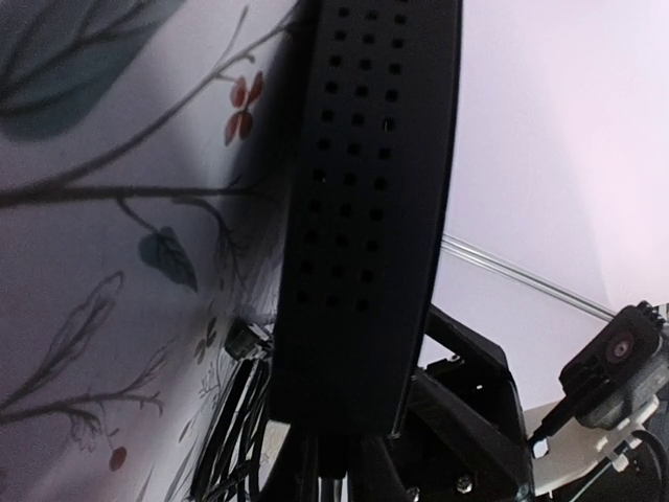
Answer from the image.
Depth to the spot at [199, 383], please. Answer: The spot at [199, 383] sits 0.102 m from the camera.
camera to the spot at [233, 386] longer than camera to the spot at [300, 33]? Answer: yes
What's the depth to the spot at [490, 67]? Answer: The spot at [490, 67] is at a depth of 0.413 m.
The spot at [622, 341] and the spot at [195, 469]: which of them is farther from the lens? Answer: Between the spot at [195, 469] and the spot at [622, 341], the one that lies farther from the camera is the spot at [195, 469].
distance camera the spot at [303, 28] Answer: The spot at [303, 28] lies at roughly 0.065 m from the camera.
